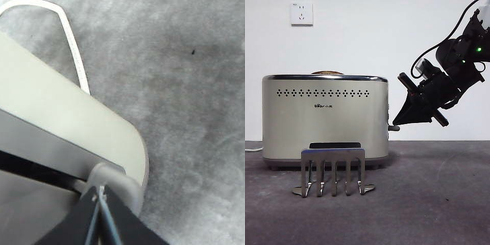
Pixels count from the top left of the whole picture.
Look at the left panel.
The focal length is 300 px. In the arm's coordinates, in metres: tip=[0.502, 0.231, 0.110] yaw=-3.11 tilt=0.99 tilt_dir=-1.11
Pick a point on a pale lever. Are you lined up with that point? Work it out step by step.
Pale lever: at (112, 179)
Where the gripper would land if lowered vertically: (175, 241)
Error right in the image ≈ -0.001 m
Error up in the image ≈ 0.015 m
Image right, in the arm's axes = (cos(yaw), sin(yaw)) = (cos(-3.11), sin(-3.11)) = (-1.000, -0.032)
Image up, in the arm's axes = (-sin(yaw), cos(yaw)) = (0.032, -1.000)
Move = error right * image right + error up * image up = -0.001 * (-1.000, -0.032) + 0.015 * (0.032, -1.000) = (0.001, -0.015) m
New position = tip + move = (0.502, 0.231) + (0.001, -0.015) = (0.503, 0.216) m
Length of the move = sqrt(0.001^2 + (-0.015)^2) = 0.015 m
Lined up (within 0.02 m)? 0.015 < 0.02, so yes
